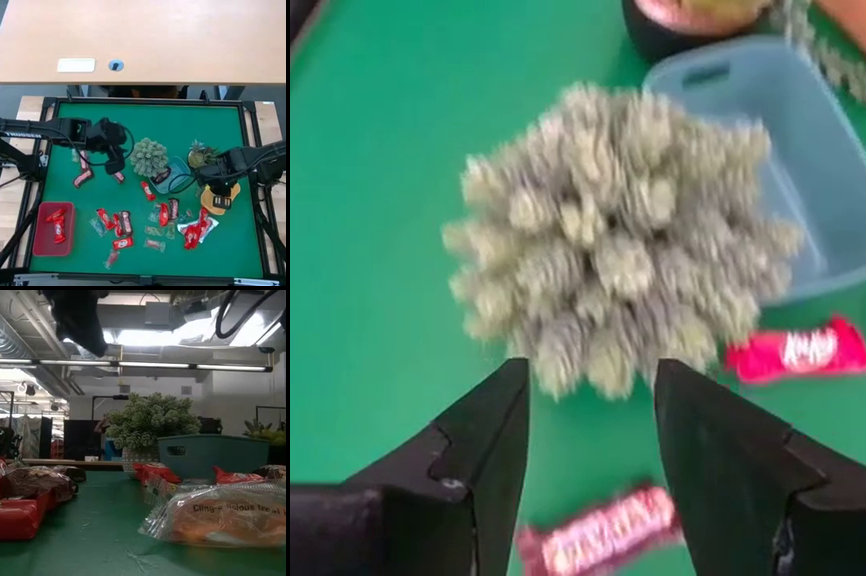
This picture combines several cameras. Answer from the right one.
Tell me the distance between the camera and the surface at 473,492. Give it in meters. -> 0.057m
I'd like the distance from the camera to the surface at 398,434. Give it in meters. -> 0.297m
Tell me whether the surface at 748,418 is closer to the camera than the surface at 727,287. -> yes
